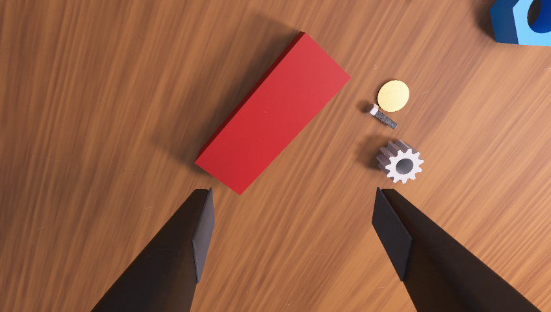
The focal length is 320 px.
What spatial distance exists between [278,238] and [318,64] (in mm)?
147

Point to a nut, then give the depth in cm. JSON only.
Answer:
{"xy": [516, 24], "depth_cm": 18.8}

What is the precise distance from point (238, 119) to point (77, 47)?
0.361 ft

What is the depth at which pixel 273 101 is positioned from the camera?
19.4cm

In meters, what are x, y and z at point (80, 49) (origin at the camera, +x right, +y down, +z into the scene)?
(-0.122, -0.067, 0.199)

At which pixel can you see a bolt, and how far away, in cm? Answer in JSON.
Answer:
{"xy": [380, 116], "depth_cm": 22.1}

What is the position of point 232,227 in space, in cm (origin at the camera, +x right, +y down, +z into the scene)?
(-3.4, 5.8, 25.7)

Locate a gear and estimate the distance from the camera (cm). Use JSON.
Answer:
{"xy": [403, 165], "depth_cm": 23.5}

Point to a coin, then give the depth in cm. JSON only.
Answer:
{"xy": [392, 95], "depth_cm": 22.0}

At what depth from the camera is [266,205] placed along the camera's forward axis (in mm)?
251

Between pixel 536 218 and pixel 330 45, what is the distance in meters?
0.233

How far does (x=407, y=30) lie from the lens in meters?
0.205

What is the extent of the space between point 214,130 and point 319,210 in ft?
0.342

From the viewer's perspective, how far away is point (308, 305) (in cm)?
29.5

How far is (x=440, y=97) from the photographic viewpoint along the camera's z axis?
0.736 ft

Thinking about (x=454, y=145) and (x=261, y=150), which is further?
(x=454, y=145)

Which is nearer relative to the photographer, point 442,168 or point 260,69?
point 260,69

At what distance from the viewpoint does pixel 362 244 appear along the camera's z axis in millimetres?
271

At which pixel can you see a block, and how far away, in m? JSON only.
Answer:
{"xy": [272, 114], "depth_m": 0.197}

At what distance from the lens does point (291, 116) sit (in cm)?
19.9

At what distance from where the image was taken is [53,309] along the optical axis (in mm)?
281

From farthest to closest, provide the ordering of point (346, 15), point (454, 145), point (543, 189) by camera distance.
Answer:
point (543, 189) → point (454, 145) → point (346, 15)
